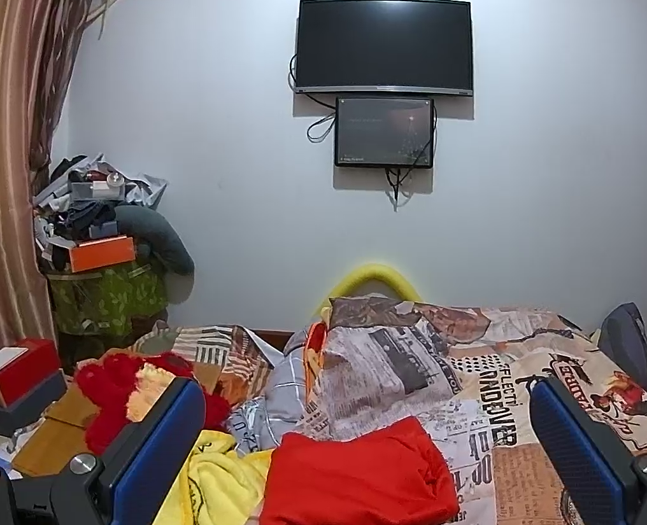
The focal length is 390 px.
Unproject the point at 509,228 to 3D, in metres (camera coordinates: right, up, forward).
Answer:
(0.782, 0.147, 1.516)

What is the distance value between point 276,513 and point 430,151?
1.373 m

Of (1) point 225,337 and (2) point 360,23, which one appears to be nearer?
(1) point 225,337

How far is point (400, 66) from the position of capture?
137.9 centimetres

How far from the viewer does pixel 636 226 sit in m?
1.395

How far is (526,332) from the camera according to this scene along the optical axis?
0.851 m

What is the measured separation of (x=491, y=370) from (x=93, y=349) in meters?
1.547

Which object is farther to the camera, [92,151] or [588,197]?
[92,151]

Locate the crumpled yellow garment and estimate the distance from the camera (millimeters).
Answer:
(214, 503), 403 millimeters

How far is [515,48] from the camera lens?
1.335 meters

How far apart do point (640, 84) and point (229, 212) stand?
2.045m

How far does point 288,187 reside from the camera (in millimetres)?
1629

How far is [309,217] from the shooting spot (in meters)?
1.643

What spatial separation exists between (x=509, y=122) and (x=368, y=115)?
1.959ft

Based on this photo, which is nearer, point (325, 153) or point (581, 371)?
point (581, 371)

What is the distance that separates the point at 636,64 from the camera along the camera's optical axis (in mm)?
1222

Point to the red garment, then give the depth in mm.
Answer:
(360, 490), 406 mm

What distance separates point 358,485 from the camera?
0.421m

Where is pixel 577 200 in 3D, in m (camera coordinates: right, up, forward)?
(1.103, 0.280, 1.432)
